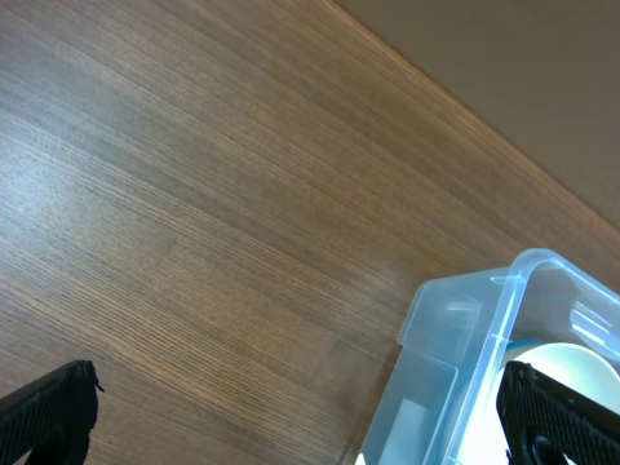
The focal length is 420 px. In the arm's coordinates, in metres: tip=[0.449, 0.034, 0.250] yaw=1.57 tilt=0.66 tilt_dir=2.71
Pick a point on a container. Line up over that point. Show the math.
Container: pixel (536, 301)
Going straight down, the gripper lands at: (201, 316)
Gap right in the image ≈ 0.276 m
Gap up in the image ≈ 0.013 m
Image right, in the arm's axes = (cos(yaw), sin(yaw)) = (cos(1.57), sin(1.57)) = (0.001, 1.000)
Image up, in the arm's axes = (-sin(yaw), cos(yaw)) = (-1.000, 0.001)
Move = gap right × image right + gap up × image up = 0.276 × (0.001, 1.000) + 0.013 × (-1.000, 0.001) = (-0.013, 0.276) m
Target = tip + move = (0.449, 0.034) + (-0.013, 0.276) = (0.436, 0.310) m
Distance to move = √((-0.013)² + 0.276²) = 0.276 m
Lined up before moving (within 0.02 m)? 0.276 ≥ 0.02, so no
